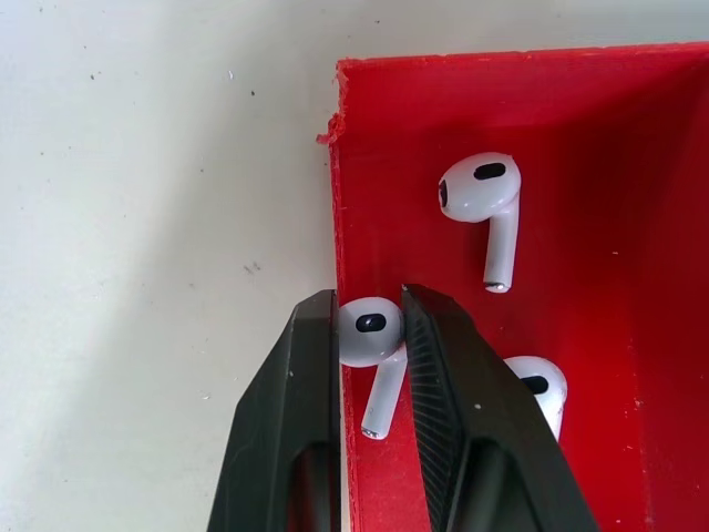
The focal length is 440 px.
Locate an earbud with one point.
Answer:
(366,328)

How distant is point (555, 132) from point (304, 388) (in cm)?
9.2

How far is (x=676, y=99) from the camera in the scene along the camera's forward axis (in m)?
0.10

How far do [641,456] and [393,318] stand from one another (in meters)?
0.09

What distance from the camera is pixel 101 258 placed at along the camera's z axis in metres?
0.13

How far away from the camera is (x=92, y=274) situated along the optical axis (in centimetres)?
12.8

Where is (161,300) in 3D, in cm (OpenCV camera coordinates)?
(-5.5, 1.0, 12.8)

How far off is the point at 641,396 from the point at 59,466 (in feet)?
0.56

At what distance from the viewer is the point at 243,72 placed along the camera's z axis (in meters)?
0.13

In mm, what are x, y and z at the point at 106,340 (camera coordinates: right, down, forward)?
(-71, 22, 128)

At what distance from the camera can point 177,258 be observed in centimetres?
12.8

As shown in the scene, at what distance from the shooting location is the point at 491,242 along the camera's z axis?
0.11 m

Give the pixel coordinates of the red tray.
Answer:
(577, 133)

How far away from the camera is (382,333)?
3.82 inches

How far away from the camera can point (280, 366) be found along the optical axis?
0.07m

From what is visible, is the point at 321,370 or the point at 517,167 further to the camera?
the point at 517,167

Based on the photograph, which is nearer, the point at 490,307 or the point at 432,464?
the point at 432,464

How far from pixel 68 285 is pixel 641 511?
0.18m
